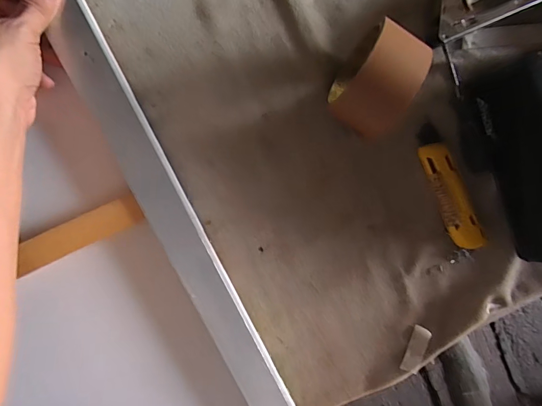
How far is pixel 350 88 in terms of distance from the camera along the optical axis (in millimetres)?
296

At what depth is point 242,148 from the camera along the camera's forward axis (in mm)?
360

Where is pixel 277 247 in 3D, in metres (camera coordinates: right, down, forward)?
(0.007, 0.047, 0.376)

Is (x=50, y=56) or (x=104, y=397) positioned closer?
(x=50, y=56)

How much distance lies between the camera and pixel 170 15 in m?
0.33

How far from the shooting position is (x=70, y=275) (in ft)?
1.10

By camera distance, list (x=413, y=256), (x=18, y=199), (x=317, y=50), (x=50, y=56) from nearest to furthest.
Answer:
(x=18, y=199) → (x=50, y=56) → (x=317, y=50) → (x=413, y=256)

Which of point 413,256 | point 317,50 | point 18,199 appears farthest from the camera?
point 413,256

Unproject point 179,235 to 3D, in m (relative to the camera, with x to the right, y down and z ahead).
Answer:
(-0.088, 0.032, 0.341)

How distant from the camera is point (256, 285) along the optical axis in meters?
0.38

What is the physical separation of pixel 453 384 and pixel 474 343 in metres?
0.17

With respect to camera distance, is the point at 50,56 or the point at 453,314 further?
the point at 453,314

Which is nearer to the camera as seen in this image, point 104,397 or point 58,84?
point 58,84

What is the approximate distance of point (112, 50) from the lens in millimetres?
329

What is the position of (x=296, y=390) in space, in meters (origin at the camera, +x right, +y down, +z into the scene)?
(0.028, 0.212, 0.399)

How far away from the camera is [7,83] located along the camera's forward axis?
256 millimetres

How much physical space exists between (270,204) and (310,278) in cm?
9.1

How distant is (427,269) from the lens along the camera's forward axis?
401 mm

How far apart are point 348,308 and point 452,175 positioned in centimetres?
18.1

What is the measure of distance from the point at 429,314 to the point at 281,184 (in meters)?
0.23

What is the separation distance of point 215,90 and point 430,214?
26.6 cm

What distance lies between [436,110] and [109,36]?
335mm

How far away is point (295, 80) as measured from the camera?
13.94 inches
